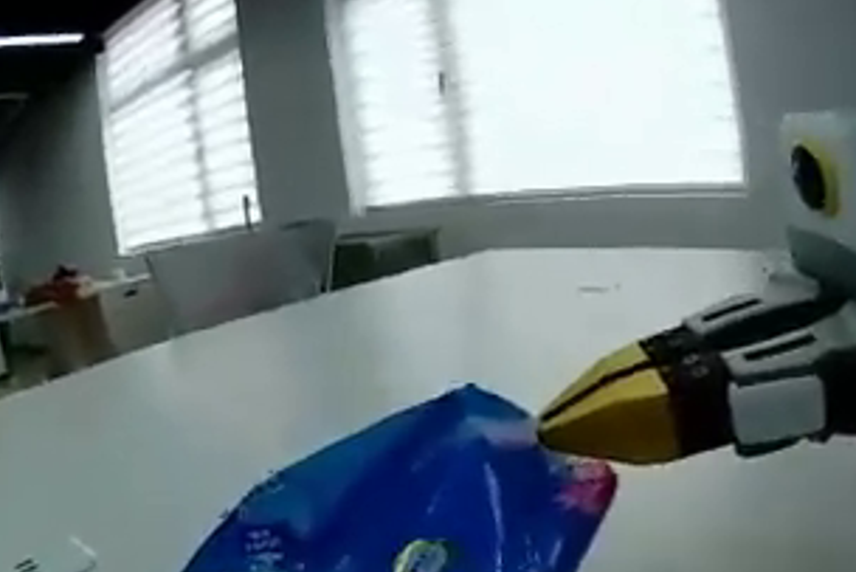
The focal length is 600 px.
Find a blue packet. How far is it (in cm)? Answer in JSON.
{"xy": [437, 528], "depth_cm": 17.0}
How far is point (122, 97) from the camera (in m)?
3.776
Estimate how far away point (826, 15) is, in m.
1.278
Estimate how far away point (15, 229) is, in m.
5.302
